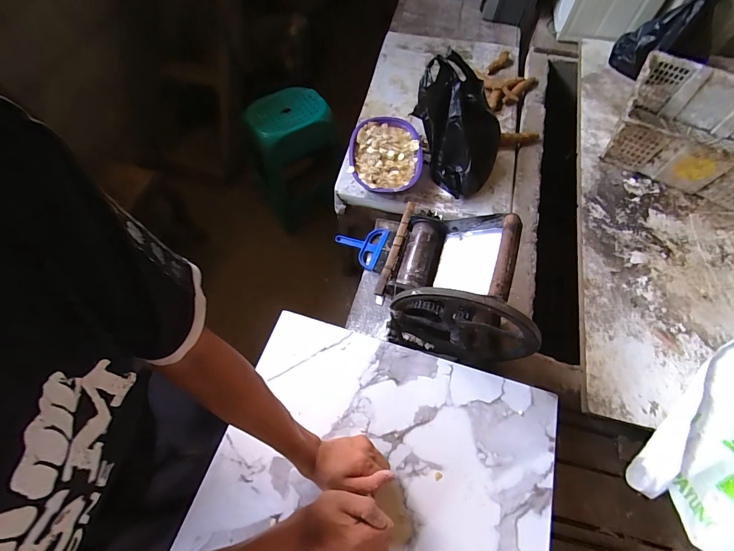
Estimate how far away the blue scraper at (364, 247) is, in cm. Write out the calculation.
Endpoints: (334, 237), (388, 237)
Physical size ≈ 14.8 cm
Apparent size = 388 − 334 = 54 px
Focal length ≈ 350 px
Distance from the camera = focal length × physical size / apparent size = 350 × 14.8 / 54 = 95.9 cm
